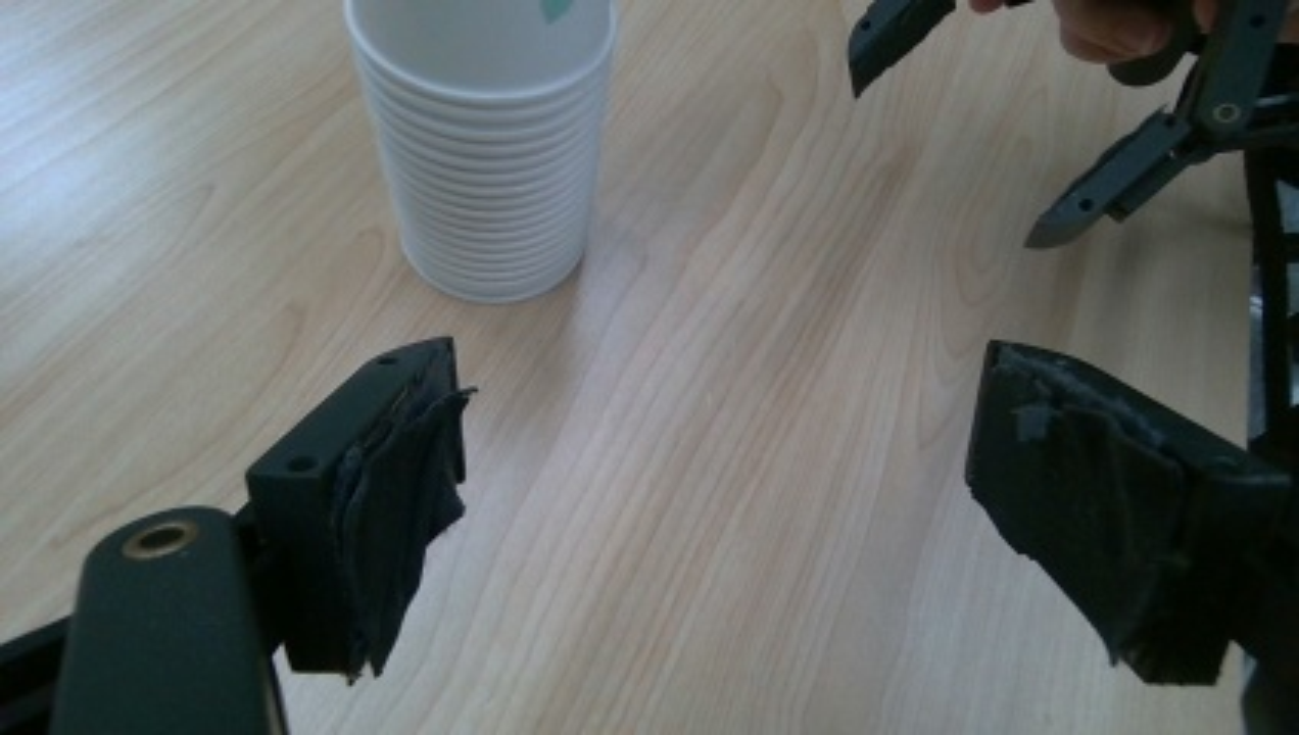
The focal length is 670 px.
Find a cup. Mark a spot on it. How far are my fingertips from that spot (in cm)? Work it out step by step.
Where the fingertips would meet: at (709, 379), depth: about 11.2 cm
Cup: at (479, 68), depth: about 16.2 cm
Forward = object depth - fingertip depth = 16.2 - 11.2 = 5.0 cm
Right of the fingertips: about -5.2 cm
Down from the fingertips: about -7.5 cm
Total distance = sqrt(forward^2 + right^2 + down^2) = sqrt(5.0^2 + (-5.2)^2 + (-7.5)^2) = 10.4 cm
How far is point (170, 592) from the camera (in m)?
0.055
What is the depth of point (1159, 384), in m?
0.282
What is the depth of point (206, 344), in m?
0.223
